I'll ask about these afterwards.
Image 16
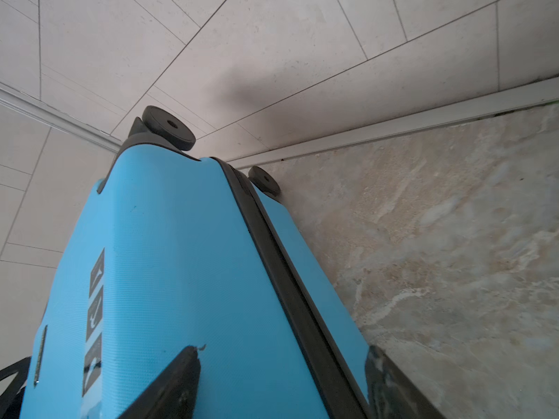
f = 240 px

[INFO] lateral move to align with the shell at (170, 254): 5.9 cm to the left.
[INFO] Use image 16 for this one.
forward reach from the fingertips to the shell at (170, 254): 5.2 cm.
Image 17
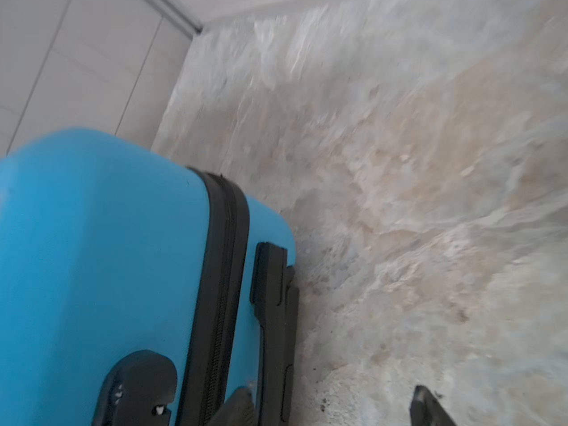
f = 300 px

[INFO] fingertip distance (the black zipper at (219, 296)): 12.9 cm.
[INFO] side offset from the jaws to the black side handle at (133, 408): 9.1 cm to the left.
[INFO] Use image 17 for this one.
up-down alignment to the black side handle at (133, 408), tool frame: 5.0 cm down.
